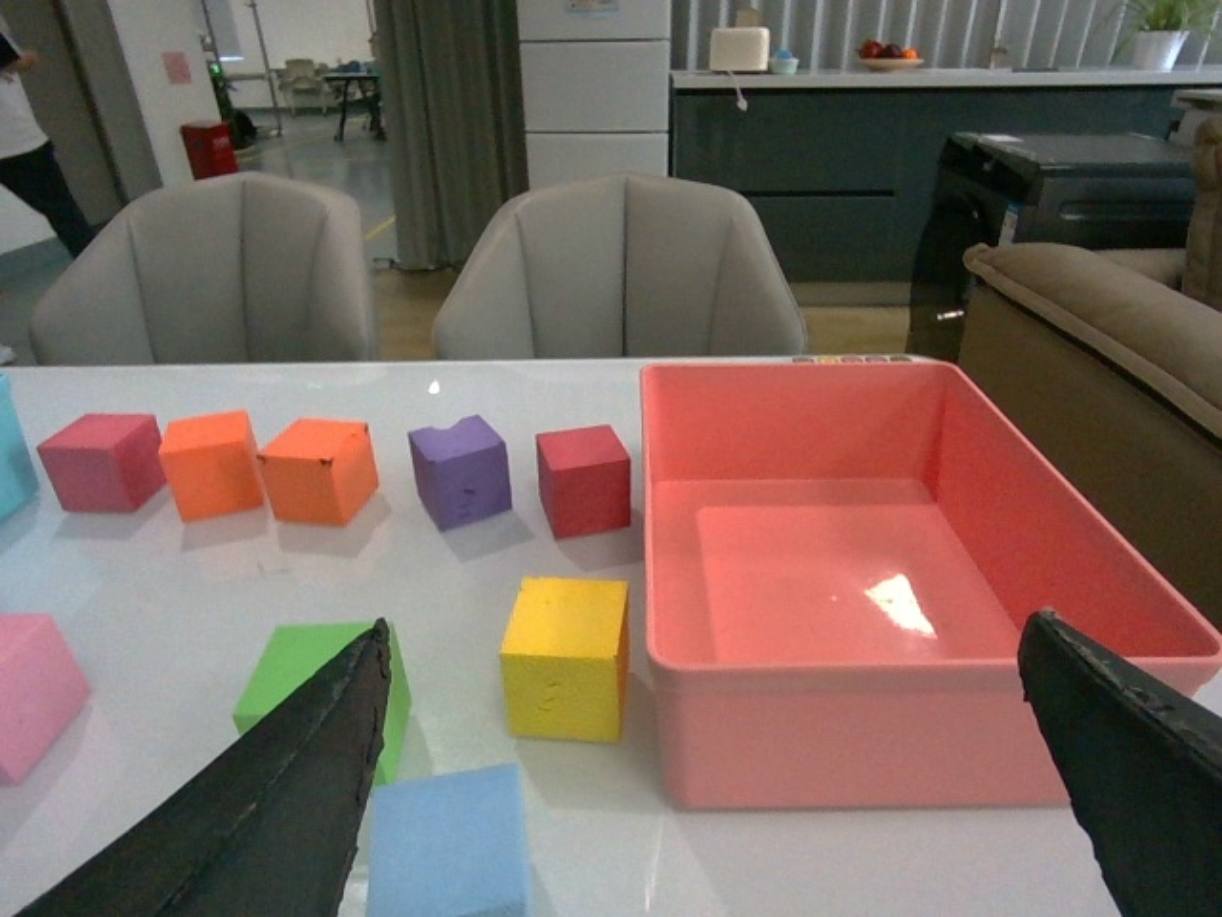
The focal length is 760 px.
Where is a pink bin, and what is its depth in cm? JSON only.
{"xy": [860, 734], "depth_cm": 33.3}
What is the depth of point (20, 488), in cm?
61.6
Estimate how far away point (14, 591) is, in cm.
52.7
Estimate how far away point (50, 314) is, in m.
1.007
